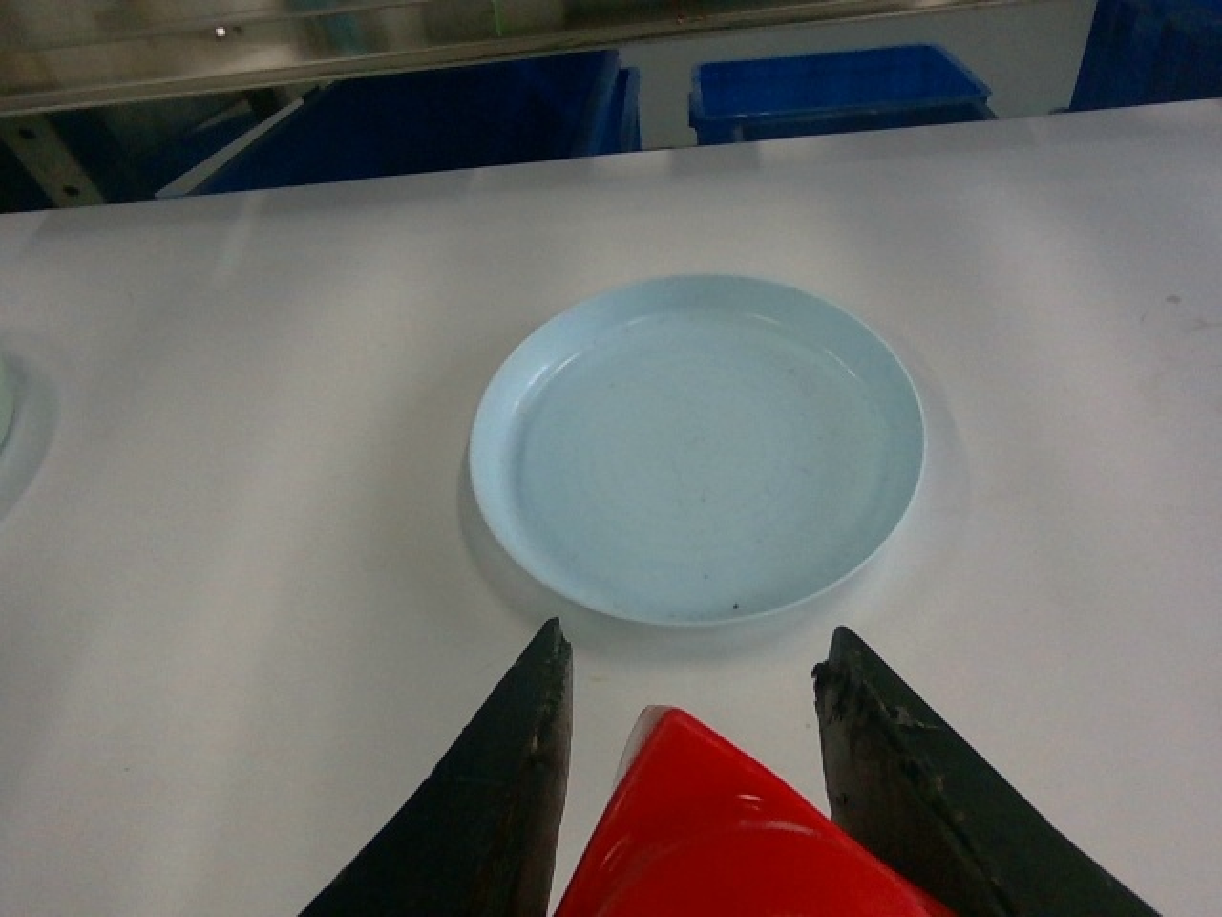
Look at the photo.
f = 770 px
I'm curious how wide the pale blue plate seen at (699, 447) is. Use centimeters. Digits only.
18.6
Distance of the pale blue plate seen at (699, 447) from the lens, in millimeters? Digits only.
333
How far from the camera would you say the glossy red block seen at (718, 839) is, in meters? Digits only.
0.066
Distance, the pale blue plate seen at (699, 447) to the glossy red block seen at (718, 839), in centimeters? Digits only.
27.1
